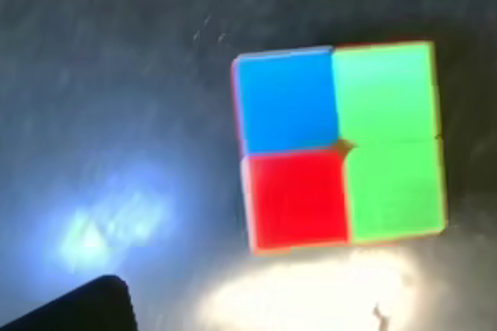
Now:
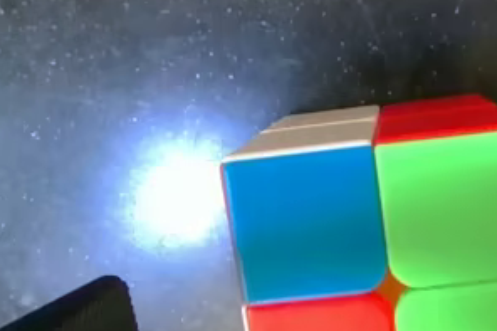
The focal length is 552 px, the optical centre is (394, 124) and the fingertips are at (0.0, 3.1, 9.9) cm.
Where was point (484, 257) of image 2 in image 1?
[401, 125]
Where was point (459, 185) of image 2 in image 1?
[385, 78]
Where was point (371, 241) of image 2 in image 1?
[329, 114]
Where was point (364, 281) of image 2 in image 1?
[323, 140]
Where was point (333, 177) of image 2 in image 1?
[305, 73]
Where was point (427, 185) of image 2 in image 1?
[365, 78]
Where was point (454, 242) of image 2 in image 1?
[381, 115]
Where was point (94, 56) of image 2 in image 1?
[118, 18]
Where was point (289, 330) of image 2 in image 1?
[274, 172]
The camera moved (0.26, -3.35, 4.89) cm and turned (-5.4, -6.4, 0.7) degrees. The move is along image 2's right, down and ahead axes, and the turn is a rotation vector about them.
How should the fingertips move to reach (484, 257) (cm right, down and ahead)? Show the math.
Same point in image 1: (401, 125)
Lens distortion: small
With the camera's turn undone = (401, 125) rotated by (5.4, 6.4, -0.7) degrees = (463, 72)
Disparity in y = 72 - 257 = -185 px
Pixels from centre = 72 - 124 = -52 px
Depth = (focal length * move down - pixels from centre * move ahead) / disparity = (552 * (-3.35) - (-52) * 4.89) / (-185) = (-1849.2 - (-254.28)) / (-185) = -1594.92 / (-185) = 8.6 cm
Right of the camera = (x - centre x) * depth / focal length = (484 - 394) * 8.6 / 552 = 1.4 cm
Down from the camera = (y - centre y) * depth / focal length = (257 - 124) * 8.6 / 552 = 2.1 cm
Offset = (right, down, depth) - fingertips = (1.4, 2.1, 8.6) - (0.0, 3.1, 9.9) = (1.4, -1.0, -1.3) cm
Is that point where the fingertips would close? maybe
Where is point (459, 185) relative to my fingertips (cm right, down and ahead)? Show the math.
Same point in image 1: (385, 78)
Lens distortion: small
With the camera's turn undone = (385, 78) rotated by (5.4, 6.4, -0.7) degrees = (446, 24)
Disparity in y = 24 - 185 = -161 px
Pixels from centre = 24 - 124 = -100 px
Depth = (focal length * move down - pixels from centre * move ahead) / disparity = (552 * (-3.35) - (-100) * 4.89) / (-161) = (-1849.2 - (-489)) / (-161) = -1360.2 / (-161) = 8.4 cm
Right of the camera = (x - centre x) * depth / focal length = (459 - 394) * 8.4 / 552 = 1.0 cm
Down from the camera = (y - centre y) * depth / focal length = (185 - 124) * 8.4 / 552 = 0.9 cm
Offset = (right, down, depth) - fingertips = (1.0, 0.9, 8.4) - (0.0, 3.1, 9.9) = (1.0, -2.2, -1.5) cm
Is that point where the fingertips would close? no
